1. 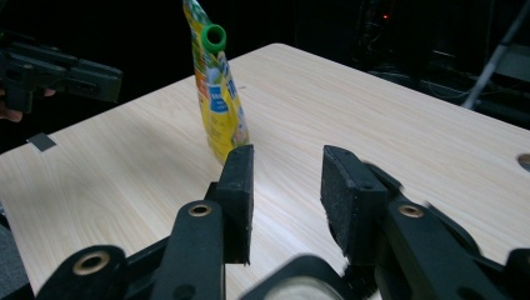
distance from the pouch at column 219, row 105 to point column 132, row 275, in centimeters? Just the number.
21.5
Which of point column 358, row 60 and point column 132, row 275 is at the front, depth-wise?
point column 132, row 275
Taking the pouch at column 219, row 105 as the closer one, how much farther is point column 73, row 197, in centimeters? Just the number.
6.3
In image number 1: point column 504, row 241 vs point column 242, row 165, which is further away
point column 504, row 241
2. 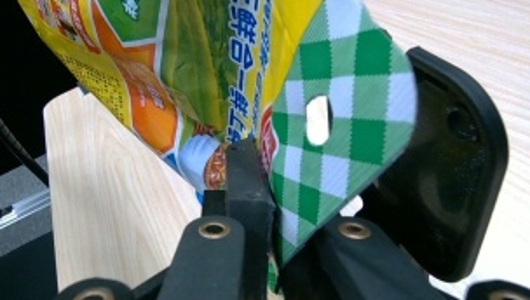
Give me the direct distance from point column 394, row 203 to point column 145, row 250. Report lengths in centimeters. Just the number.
21.8
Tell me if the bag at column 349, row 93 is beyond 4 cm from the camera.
yes
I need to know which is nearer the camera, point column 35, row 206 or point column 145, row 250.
point column 145, row 250
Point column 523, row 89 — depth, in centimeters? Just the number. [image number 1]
152.3
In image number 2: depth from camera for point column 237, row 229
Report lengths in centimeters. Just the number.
7.2
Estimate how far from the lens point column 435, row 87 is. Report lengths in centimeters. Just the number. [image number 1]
169.8
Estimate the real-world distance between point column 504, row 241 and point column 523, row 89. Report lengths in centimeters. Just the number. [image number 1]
178.7
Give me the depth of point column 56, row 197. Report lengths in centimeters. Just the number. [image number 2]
34.0
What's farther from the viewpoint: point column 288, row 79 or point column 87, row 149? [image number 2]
point column 87, row 149
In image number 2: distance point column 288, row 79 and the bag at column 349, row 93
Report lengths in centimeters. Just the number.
1.7
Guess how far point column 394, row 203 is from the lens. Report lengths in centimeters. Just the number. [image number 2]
10.6
